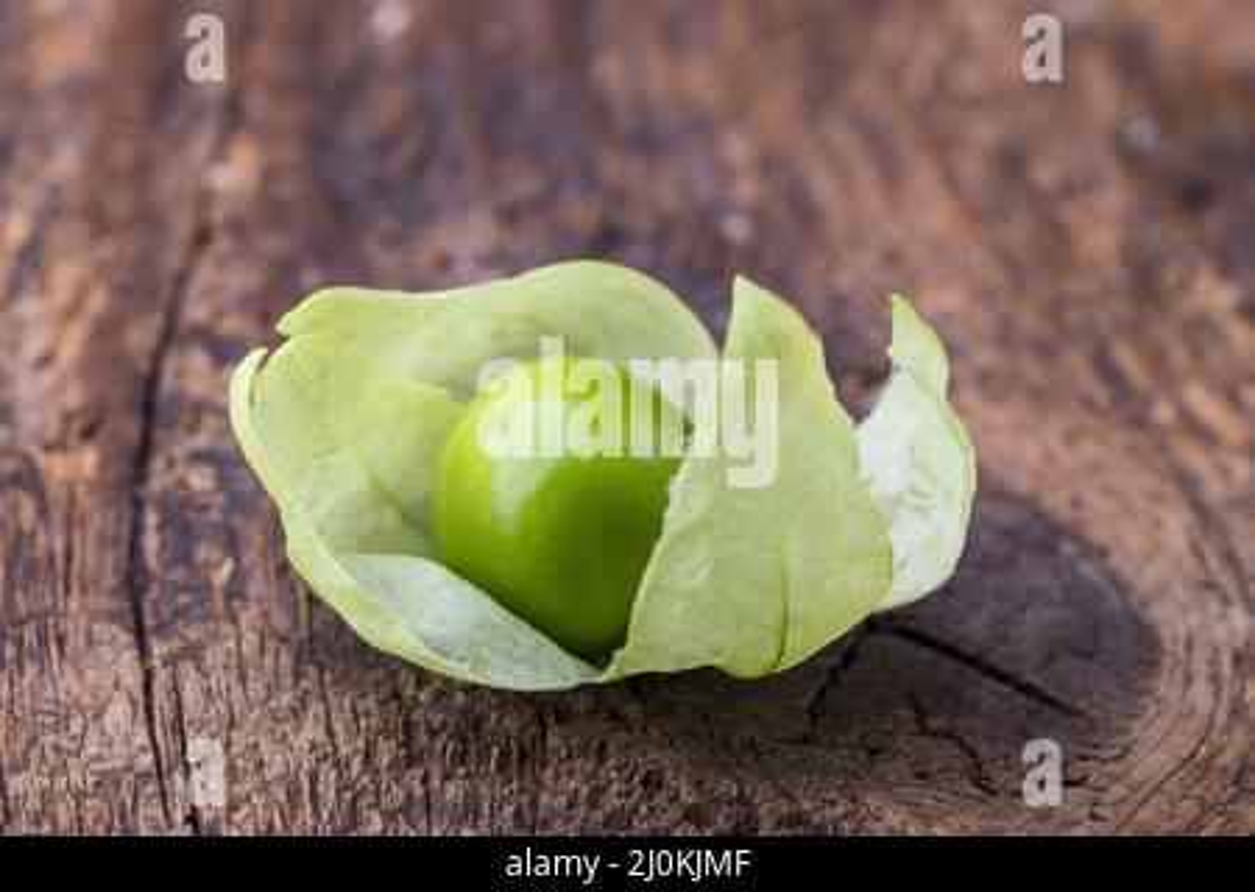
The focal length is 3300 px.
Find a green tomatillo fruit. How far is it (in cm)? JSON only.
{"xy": [559, 494], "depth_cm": 26.5}
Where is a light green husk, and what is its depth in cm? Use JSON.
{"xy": [715, 531], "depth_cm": 25.3}
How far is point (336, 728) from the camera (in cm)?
26.8
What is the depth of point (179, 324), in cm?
33.7
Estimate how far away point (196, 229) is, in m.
0.358
